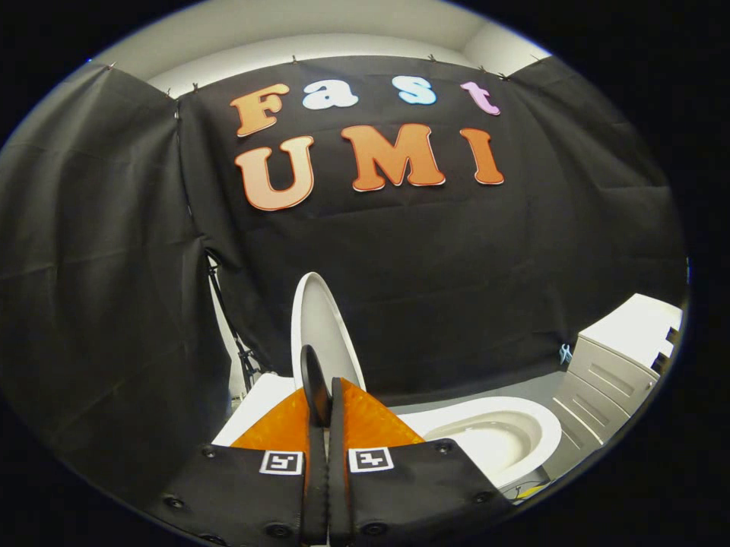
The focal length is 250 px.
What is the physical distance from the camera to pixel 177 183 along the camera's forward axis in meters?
0.82

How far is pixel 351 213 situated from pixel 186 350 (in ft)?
3.00

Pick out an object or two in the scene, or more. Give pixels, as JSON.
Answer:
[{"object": "white cabinet", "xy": [623, 365]}, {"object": "toilet lid", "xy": [323, 334]}, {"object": "toilet bowl", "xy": [494, 437]}]

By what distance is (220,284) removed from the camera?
3.275ft

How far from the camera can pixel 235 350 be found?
1.02 m

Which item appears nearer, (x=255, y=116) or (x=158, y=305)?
(x=158, y=305)

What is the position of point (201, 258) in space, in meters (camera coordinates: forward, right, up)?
(0.931, -0.714, 0.084)

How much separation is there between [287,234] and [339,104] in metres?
0.72

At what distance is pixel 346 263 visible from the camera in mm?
989

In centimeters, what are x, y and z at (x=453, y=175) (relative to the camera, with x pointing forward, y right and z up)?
(92.3, 38.2, 46.4)

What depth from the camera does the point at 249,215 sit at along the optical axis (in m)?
0.96

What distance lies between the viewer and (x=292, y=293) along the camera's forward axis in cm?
102.3

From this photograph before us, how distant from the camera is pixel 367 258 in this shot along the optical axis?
98.5cm

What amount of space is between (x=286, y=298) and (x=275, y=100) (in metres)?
1.08

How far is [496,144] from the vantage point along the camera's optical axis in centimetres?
90.7

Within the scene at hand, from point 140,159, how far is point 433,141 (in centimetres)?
123.5

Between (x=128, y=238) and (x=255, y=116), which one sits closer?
(x=128, y=238)

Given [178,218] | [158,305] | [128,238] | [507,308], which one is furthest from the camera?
[507,308]
